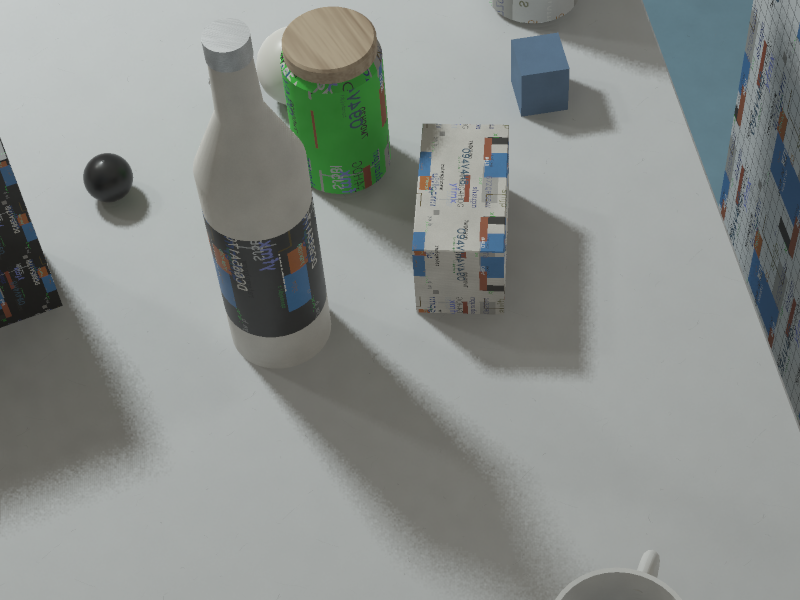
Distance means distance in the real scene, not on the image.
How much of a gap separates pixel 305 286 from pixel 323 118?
15.4 centimetres

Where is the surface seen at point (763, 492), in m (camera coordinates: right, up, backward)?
(0.251, -0.133, -1.085)

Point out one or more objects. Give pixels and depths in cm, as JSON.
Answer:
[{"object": "bottle", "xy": [259, 212], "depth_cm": 102.7}, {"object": "jar", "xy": [337, 97], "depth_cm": 117.5}]

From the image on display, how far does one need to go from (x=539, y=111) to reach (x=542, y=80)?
1.41 inches

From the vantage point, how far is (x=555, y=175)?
4.166 ft

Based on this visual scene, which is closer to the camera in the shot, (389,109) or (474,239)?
(474,239)

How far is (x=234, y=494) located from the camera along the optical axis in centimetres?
110.6

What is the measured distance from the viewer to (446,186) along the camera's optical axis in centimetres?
116.8

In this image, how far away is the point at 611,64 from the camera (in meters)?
1.342

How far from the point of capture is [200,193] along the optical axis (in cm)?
103.9

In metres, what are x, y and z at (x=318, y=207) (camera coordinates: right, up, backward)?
(-0.065, 0.074, -1.263)

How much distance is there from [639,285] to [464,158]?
0.542 ft

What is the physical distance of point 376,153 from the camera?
1.243 meters

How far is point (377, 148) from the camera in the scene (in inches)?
48.86

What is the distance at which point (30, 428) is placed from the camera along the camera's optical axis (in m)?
1.149

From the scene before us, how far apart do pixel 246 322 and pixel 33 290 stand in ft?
0.585

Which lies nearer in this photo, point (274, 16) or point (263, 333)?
point (263, 333)

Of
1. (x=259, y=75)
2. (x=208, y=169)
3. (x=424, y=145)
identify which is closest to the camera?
(x=208, y=169)
